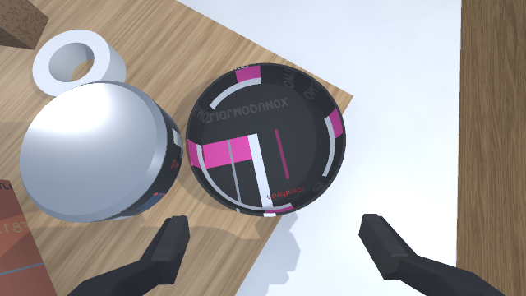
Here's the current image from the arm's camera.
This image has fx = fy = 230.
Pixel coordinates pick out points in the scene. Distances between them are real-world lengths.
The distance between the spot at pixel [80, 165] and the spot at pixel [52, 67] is 92 millimetres.
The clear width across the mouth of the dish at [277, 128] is 95 millimetres.
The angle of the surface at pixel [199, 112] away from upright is 7°.
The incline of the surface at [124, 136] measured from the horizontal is 0°.
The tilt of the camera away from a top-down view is 14°.
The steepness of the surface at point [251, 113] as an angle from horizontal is 0°.
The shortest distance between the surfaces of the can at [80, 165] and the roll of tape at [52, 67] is 5 millimetres.
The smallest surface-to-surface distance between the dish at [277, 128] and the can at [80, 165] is 8 millimetres.
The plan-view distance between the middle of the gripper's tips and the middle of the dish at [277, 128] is 52 millimetres.
